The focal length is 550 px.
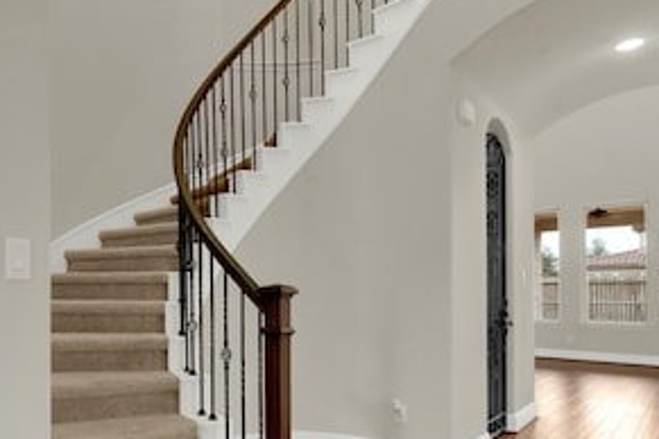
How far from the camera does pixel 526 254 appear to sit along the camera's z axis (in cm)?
540

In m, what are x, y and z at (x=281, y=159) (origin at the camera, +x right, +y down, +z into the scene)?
(-0.39, -0.40, 3.99)

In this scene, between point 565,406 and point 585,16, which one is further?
point 565,406

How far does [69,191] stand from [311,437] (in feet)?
8.46

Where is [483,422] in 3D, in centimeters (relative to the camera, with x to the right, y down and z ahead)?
(97, 141, 405)

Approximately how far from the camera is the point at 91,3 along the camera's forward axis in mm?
4181

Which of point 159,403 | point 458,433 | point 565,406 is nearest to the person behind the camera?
point 159,403

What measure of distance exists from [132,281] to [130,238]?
2.57 ft

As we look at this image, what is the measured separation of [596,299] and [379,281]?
7085mm

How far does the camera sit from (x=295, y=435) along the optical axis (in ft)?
12.4

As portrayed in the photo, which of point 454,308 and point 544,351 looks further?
point 544,351

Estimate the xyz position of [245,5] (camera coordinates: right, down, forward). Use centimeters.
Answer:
(-93, -210, 577)

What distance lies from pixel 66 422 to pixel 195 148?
3.04 m

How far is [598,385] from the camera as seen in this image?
7274mm

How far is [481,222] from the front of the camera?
13.7 feet

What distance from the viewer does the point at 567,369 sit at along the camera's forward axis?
864 centimetres

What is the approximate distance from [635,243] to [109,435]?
1164cm

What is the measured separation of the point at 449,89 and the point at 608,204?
22.6ft

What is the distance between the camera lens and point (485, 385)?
411 cm

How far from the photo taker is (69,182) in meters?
3.93

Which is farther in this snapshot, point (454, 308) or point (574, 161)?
point (574, 161)

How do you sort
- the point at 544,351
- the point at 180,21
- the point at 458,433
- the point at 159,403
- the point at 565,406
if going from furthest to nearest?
1. the point at 544,351
2. the point at 565,406
3. the point at 180,21
4. the point at 458,433
5. the point at 159,403

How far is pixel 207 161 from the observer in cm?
467
